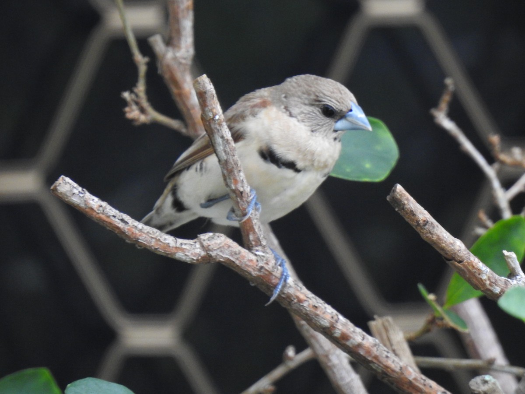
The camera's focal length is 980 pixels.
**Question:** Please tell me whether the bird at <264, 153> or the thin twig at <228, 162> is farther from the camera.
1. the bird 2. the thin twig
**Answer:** 1

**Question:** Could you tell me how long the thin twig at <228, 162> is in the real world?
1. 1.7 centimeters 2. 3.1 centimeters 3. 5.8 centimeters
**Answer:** 3

